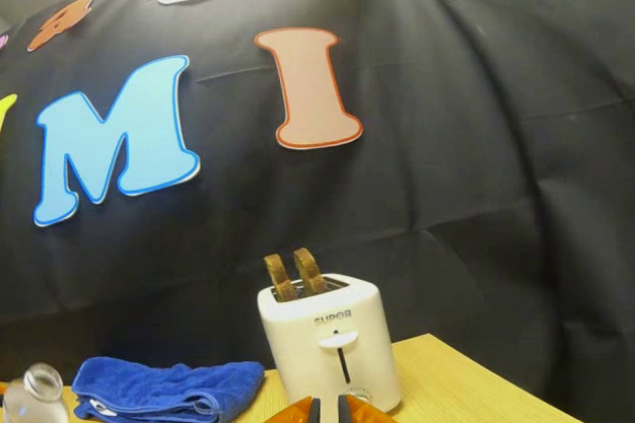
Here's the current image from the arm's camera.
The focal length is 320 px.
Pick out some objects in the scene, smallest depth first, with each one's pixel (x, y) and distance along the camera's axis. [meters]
1. blue letter M: [144, 118]; 0.450 m
2. orange letter I: [315, 115]; 0.521 m

